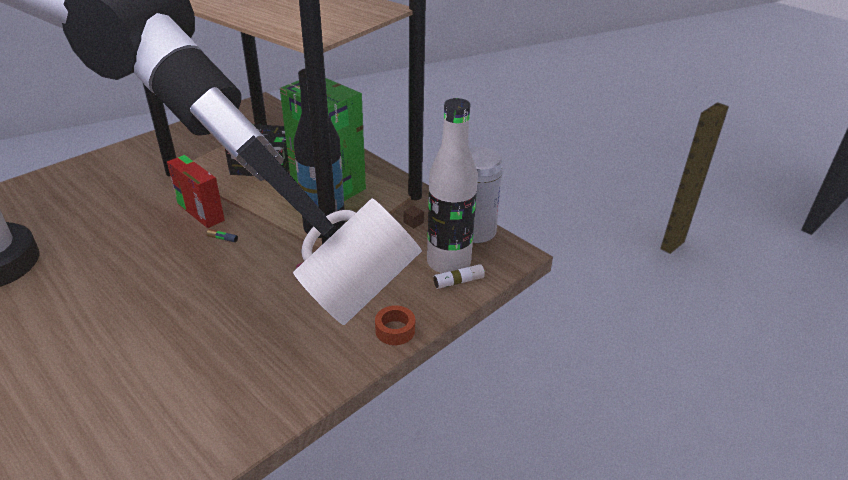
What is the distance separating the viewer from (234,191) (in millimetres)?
1013

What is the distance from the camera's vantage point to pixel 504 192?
8.572 feet

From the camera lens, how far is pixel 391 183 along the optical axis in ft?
3.41

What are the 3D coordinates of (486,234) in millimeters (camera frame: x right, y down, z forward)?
(86, -8, 916)

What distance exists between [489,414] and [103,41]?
55.21 inches

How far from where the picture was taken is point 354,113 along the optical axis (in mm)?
932

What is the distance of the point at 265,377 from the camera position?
732 millimetres

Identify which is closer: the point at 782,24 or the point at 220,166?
the point at 220,166

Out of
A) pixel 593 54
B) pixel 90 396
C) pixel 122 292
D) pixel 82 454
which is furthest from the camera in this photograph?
pixel 593 54

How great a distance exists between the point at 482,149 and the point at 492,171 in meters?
0.05

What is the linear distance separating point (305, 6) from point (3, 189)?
2.097ft

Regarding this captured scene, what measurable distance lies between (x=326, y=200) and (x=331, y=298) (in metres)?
0.29

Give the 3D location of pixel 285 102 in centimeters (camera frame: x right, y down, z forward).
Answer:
(-19.7, -19.5, 94.1)

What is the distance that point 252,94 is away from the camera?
1130 millimetres

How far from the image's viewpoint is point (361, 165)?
0.99 metres

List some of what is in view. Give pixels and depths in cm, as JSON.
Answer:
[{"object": "battery", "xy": [459, 276], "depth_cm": 84.9}]

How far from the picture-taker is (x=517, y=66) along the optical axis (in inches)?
141.71

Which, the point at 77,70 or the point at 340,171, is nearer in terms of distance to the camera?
the point at 340,171
